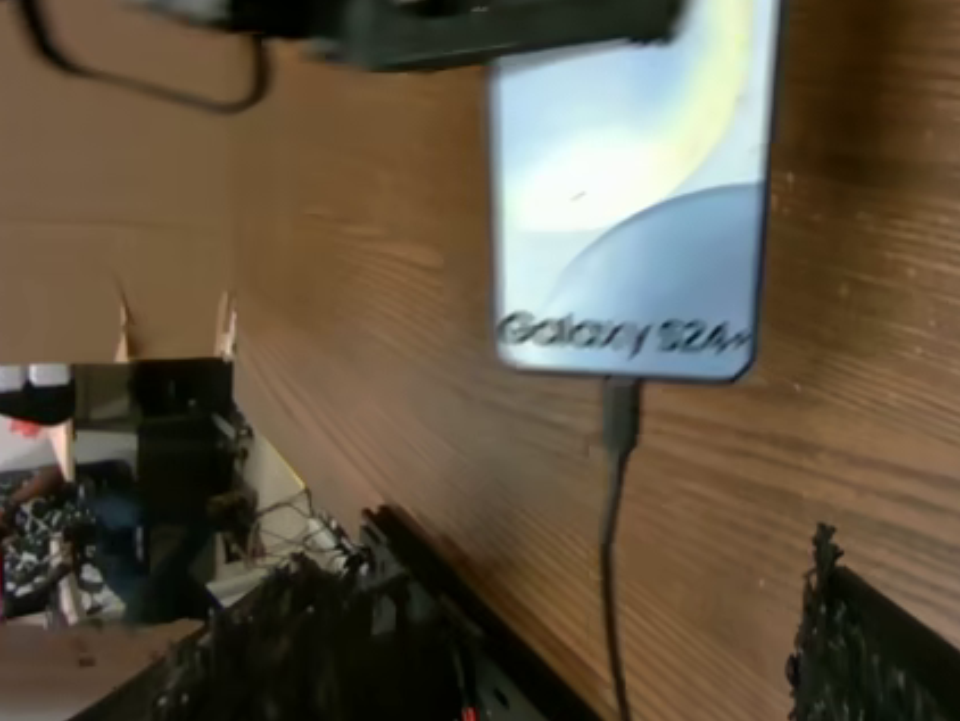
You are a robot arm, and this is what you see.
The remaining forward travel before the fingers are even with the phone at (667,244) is 8 cm.
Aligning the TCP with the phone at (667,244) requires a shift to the right.
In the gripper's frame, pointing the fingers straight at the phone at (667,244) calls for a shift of 2 cm to the right and 2 cm up.
